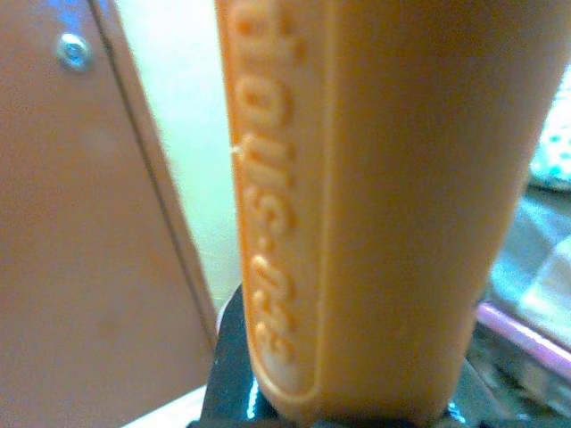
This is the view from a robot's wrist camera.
distance from camera to point (531,312): 57.6 cm
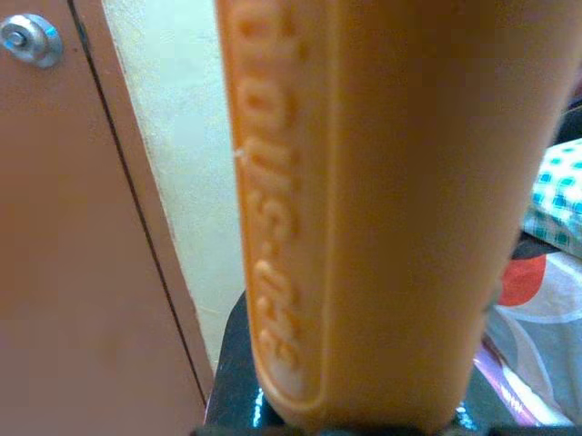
distance from camera to point (521,305): 51.3 cm
